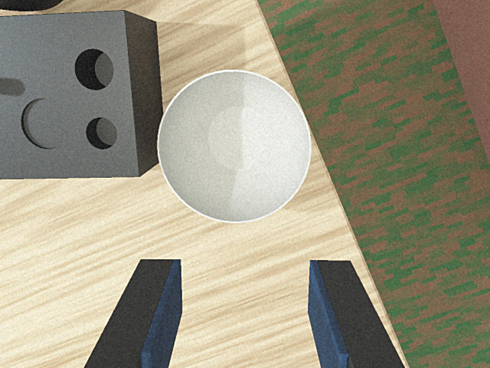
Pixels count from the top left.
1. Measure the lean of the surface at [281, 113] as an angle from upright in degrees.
40°.
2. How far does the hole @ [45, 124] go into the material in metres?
0.004 meters.
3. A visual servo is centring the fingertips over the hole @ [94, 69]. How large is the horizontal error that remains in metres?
0.131 meters.
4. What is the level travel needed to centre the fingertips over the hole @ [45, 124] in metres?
0.160 meters.
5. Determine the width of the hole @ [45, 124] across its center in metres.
0.036 meters.
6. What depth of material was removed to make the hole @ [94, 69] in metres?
0.036 meters.
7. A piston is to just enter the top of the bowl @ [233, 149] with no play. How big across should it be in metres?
0.110 meters.
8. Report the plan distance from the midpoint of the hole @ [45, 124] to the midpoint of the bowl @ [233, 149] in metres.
0.132 meters.
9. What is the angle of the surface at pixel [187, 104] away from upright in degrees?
27°.
